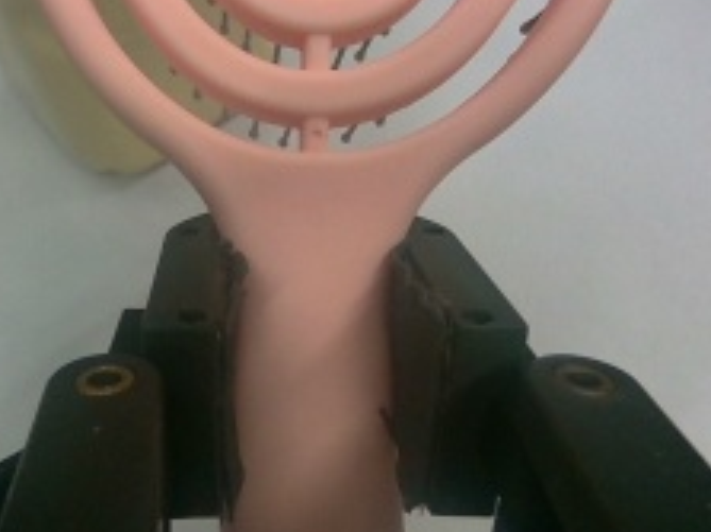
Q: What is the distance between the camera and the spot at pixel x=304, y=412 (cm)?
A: 7.9
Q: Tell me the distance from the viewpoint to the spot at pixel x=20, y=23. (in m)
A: 0.156
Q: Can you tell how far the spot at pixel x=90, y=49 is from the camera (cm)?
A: 6.9
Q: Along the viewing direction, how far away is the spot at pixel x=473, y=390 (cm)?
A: 7.0
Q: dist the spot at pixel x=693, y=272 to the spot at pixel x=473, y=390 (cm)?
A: 18.5
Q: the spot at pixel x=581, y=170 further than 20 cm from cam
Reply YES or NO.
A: YES.
